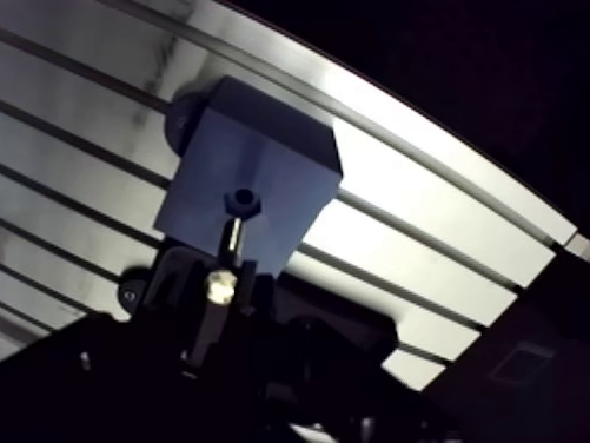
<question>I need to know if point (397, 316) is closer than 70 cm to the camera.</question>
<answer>yep</answer>
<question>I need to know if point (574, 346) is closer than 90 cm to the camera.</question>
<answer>nope</answer>
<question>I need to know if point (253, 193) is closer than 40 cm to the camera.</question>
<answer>yep</answer>
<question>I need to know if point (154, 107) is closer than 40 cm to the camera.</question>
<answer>yep</answer>
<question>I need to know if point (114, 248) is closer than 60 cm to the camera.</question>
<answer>yep</answer>
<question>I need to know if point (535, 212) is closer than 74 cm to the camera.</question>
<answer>yep</answer>
